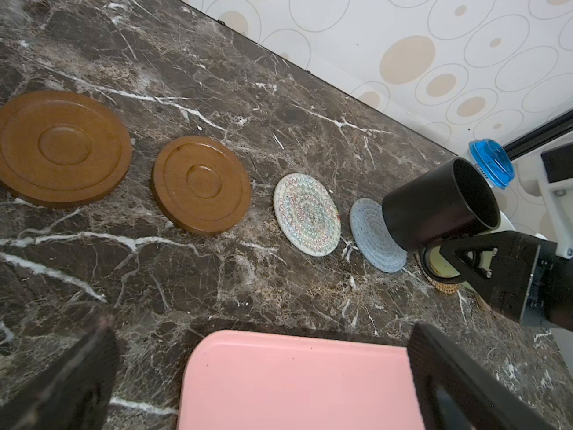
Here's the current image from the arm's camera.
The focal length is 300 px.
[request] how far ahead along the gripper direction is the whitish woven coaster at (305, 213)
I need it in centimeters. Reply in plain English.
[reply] The forward distance from the fingertips along the tool axis to the whitish woven coaster at (305, 213) is 25.4 centimeters.
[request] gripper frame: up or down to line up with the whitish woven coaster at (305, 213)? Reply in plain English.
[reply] For pointing at the whitish woven coaster at (305, 213), the required vertical shift in the end effector's frame is down.
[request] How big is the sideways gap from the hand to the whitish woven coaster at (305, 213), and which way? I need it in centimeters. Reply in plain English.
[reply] Measured sideways from the fingers, the position of the whitish woven coaster at (305, 213) is 5.5 centimeters right.
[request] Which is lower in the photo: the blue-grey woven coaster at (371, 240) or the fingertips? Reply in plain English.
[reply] The fingertips are lower in the photo.
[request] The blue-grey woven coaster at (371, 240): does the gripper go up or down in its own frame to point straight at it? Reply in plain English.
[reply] In the gripper's own frame, the vertical direction toward the blue-grey woven coaster at (371, 240) is down.
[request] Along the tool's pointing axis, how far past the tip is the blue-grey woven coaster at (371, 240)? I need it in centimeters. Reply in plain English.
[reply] The gripper's remaining advance to be level with the blue-grey woven coaster at (371, 240) is 27.4 centimeters.
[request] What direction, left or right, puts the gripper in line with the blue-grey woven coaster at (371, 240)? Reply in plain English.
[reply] To line up with the blue-grey woven coaster at (371, 240), the gripper must shift right.
